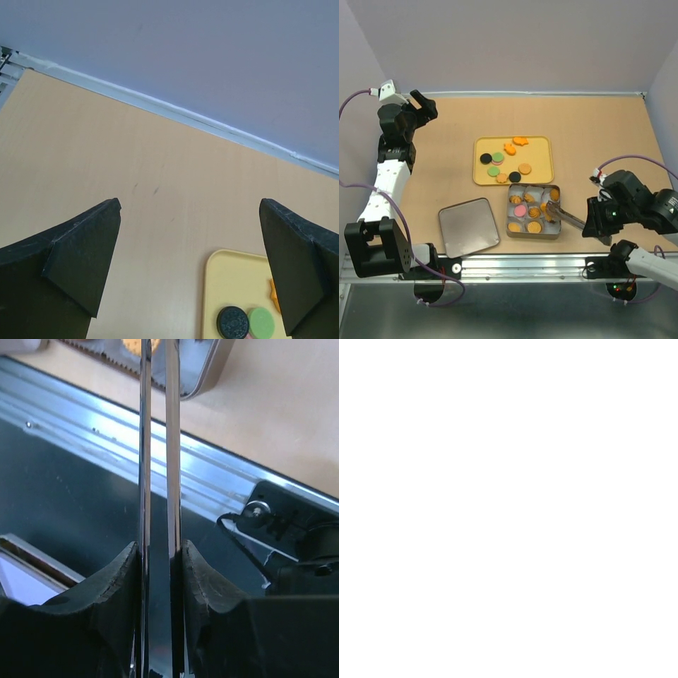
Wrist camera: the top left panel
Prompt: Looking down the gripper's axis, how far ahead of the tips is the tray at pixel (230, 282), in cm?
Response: 5.5 centimetres or so.

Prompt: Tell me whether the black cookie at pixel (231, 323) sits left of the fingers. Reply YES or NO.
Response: NO

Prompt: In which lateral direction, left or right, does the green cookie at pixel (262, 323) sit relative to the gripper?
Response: Going by the photo, right.

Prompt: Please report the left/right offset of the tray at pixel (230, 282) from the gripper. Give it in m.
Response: 0.053 metres to the right.

